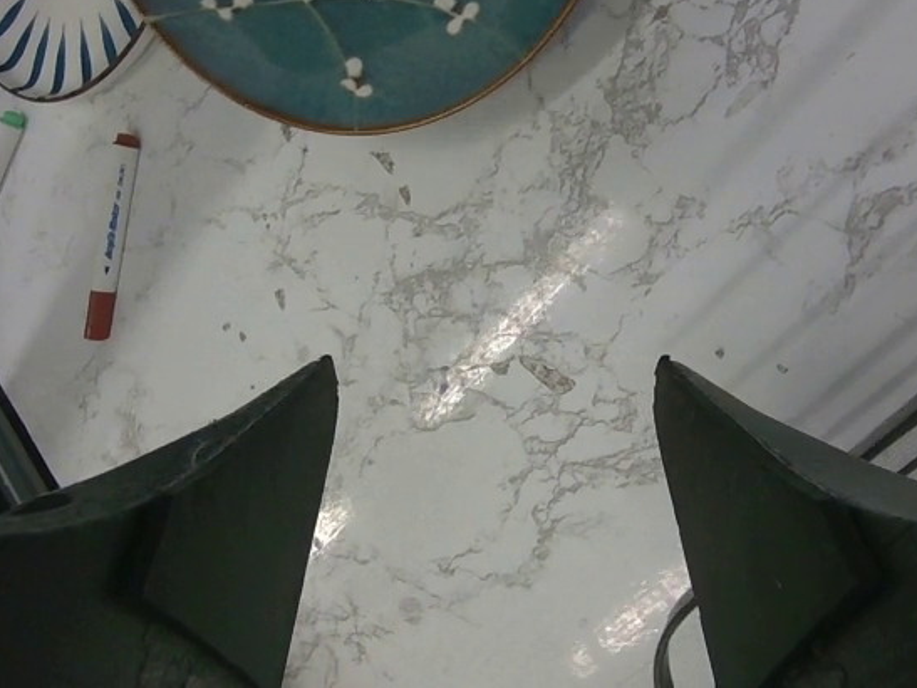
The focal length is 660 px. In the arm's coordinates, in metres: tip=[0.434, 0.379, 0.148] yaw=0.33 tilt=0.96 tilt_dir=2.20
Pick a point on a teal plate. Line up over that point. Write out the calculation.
Teal plate: at (344, 7)
Going straight down, the gripper lands at: (618, 348)
Gap right in the picture: about -0.100 m
Gap up in the picture: about 0.139 m
Picture right, in the arm's axes = (cos(yaw), sin(yaw)) = (cos(0.33), sin(0.33)) = (0.946, 0.324)
Picture up, in the arm's axes = (-sin(yaw), cos(yaw)) = (-0.324, 0.946)
Move = gap right * picture right + gap up * picture up = -0.100 * (0.946, 0.324) + 0.139 * (-0.324, 0.946) = (-0.140, 0.099) m
Goal = tip + move = (0.434, 0.379) + (-0.140, 0.099) = (0.294, 0.478) m
Distance to move = sqrt((-0.140)^2 + 0.099^2) = 0.171 m
Already lined up (within 0.02 m)? 0.171 >= 0.02, so no
